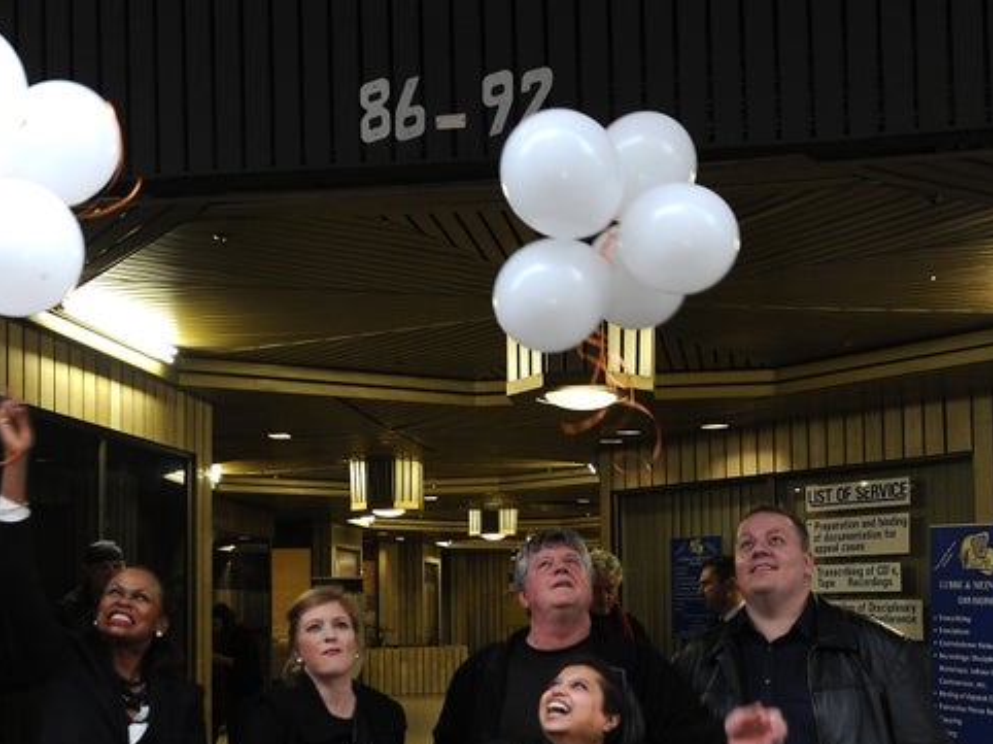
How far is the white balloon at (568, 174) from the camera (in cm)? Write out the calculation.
Endpoints: (562, 108), (562, 239)
Physical span ≈ 28.9 cm
Span in the image = 239 - 108 = 131 px
Focal length ≈ 1340 px
Depth = focal length · physical span / span in the image = 1340 · 28.9 / 131 = 295.6 cm
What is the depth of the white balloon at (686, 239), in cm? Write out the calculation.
Endpoints: (617, 241), (741, 241)
Physical span ≈ 27.8 cm
Span in the image = 741 - 617 = 124 px
Depth = focal length · physical span / span in the image = 1340 · 27.8 / 124 = 300.4 cm
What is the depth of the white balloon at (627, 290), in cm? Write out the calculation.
Endpoints: (593, 242), (668, 321)
Physical span ≈ 26.9 cm
Span in the image = √((668 - 593)² + (321 - 242)²) = 109 px
Depth = focal length · physical span / span in the image = 1340 · 26.9 / 109 = 330.7 cm
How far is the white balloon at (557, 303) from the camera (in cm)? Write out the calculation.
Endpoints: (492, 295), (608, 295)
Physical span ≈ 26.9 cm
Span in the image = 608 - 492 = 116 px
Depth = focal length · physical span / span in the image = 1340 · 26.9 / 116 = 310.7 cm
